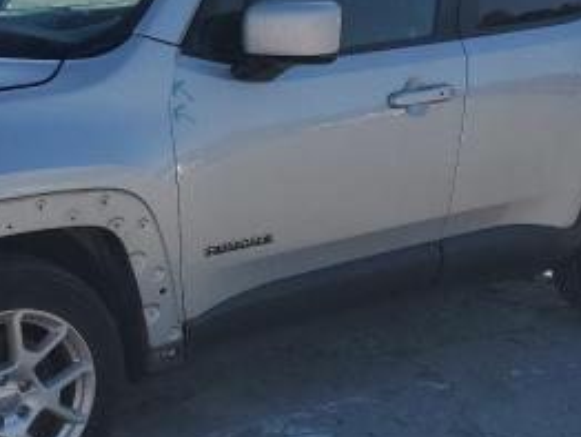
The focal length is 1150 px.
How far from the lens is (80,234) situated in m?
3.37

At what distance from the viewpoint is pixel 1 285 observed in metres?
3.14

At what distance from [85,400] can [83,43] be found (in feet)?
3.61

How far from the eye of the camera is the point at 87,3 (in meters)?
3.72

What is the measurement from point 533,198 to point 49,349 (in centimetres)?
212

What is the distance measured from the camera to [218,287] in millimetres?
3705

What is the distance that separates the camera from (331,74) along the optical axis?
3802 mm

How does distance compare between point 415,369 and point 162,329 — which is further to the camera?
point 415,369

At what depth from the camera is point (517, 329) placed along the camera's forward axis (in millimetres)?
5085

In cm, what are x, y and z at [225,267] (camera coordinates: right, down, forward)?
(-21, 16, 369)

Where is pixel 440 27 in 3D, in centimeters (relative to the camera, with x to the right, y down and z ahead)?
(53, -68, 417)

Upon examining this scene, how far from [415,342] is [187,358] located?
1.44 metres

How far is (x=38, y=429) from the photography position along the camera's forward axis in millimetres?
3470

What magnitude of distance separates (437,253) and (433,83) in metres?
0.66

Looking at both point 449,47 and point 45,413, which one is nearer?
point 45,413

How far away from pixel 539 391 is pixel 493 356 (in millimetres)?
352

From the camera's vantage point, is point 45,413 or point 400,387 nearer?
point 45,413

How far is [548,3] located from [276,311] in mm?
1708

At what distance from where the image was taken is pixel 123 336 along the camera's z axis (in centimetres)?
360

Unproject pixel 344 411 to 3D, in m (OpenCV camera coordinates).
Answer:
(0.20, 0.70, 4.20)

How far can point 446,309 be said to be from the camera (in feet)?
17.2
